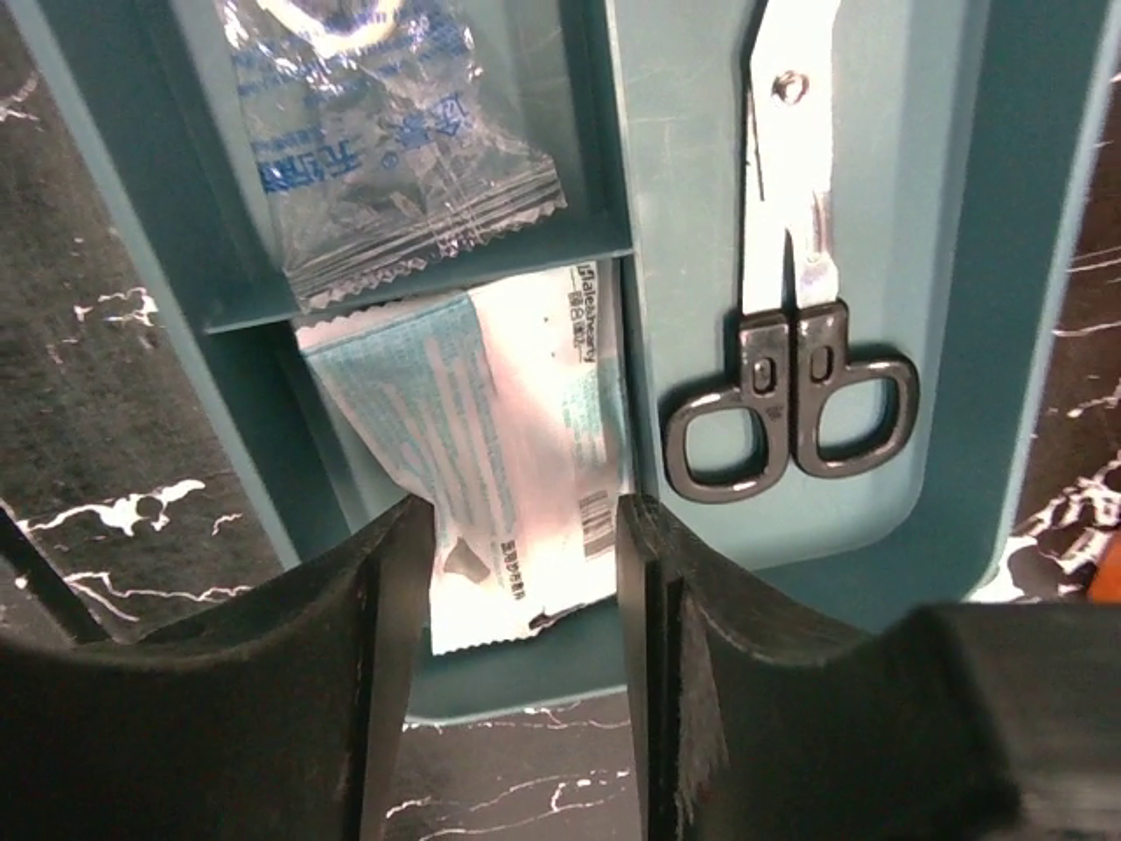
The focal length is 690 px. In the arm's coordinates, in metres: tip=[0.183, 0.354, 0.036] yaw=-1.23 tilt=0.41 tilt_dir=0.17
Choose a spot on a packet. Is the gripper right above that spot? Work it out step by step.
Packet: pixel (391, 174)
Spot straight below the gripper: (524, 503)
Gap right in the picture ≈ -0.023 m
Gap up in the picture ≈ 0.067 m
Picture right, in the arm's axes = (cos(yaw), sin(yaw)) = (cos(-1.23), sin(-1.23)) = (0.334, -0.942)
Picture up, in the arm's axes = (-sin(yaw), cos(yaw)) = (0.942, 0.334)
Move = gap right * picture right + gap up * picture up = -0.023 * (0.334, -0.942) + 0.067 * (0.942, 0.334) = (0.055, 0.044) m
Target = tip + move = (0.183, 0.354) + (0.055, 0.044) = (0.238, 0.398) m
Length of the move = sqrt(0.055^2 + 0.044^2) = 0.070 m
Lined up (within 0.02 m)? 0.070 >= 0.02, so no
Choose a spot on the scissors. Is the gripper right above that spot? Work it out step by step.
Scissors: pixel (796, 363)
Spot straight below the gripper: (524, 503)
Gap right in the picture ≈ 0.060 m
Gap up in the picture ≈ 0.026 m
Picture right, in the arm's axes = (cos(yaw), sin(yaw)) = (cos(-1.23), sin(-1.23)) = (0.334, -0.942)
Picture up, in the arm's axes = (-sin(yaw), cos(yaw)) = (0.942, 0.334)
Move = gap right * picture right + gap up * picture up = 0.060 * (0.334, -0.942) + 0.026 * (0.942, 0.334) = (0.045, -0.048) m
Target = tip + move = (0.183, 0.354) + (0.045, -0.048) = (0.228, 0.306) m
Length of the move = sqrt(0.045^2 + (-0.048)^2) = 0.066 m
Lined up (within 0.02 m)? 0.066 >= 0.02, so no
